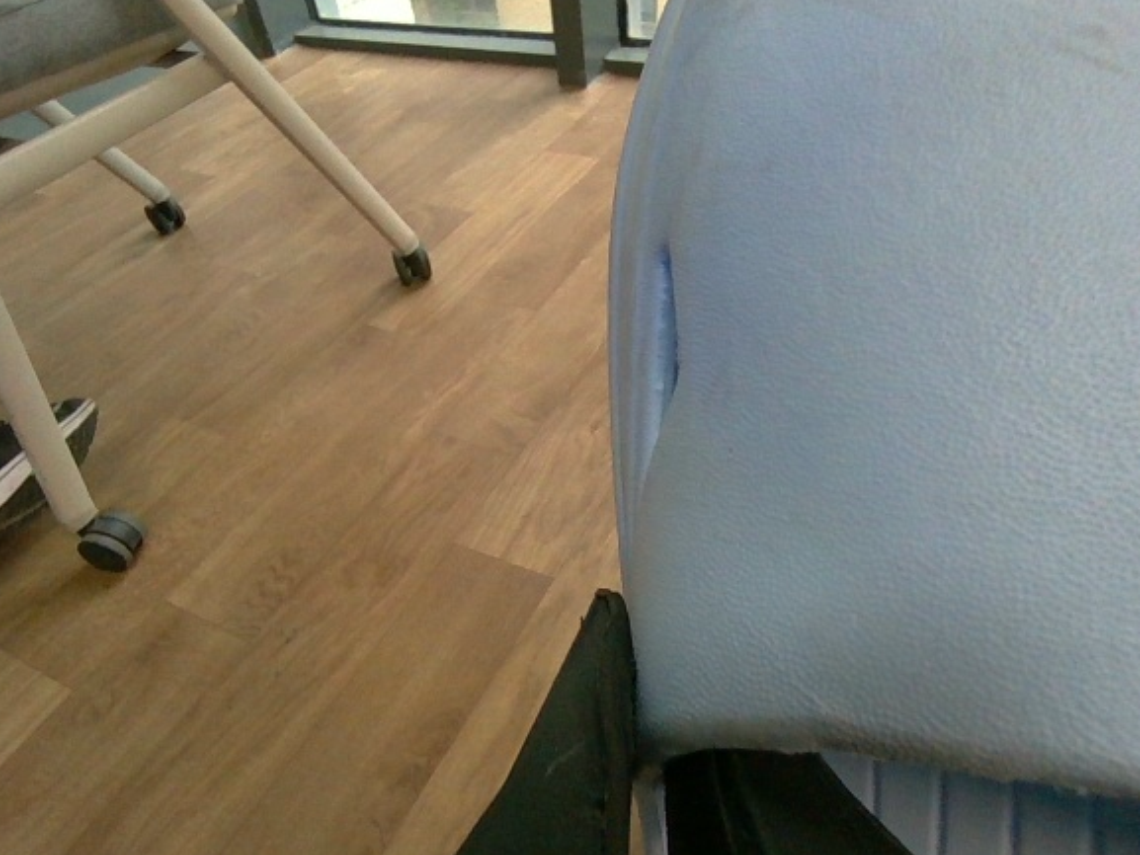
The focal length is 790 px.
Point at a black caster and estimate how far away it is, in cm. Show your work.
Location: (109, 545)
Edge pixels: (94, 567), (124, 513)
Size in pixels = √((124 - 94)² + (567 - 513)²) = 62 px
True size ≈ 5.7 cm
Distance = focal length × true size / size in pixels = 790 × 5.7 / 62 = 72.6 cm
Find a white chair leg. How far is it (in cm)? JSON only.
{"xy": [206, 28], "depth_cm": 69.3}
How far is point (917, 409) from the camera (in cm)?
6.5
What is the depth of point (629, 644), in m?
0.08
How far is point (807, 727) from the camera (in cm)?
6.4
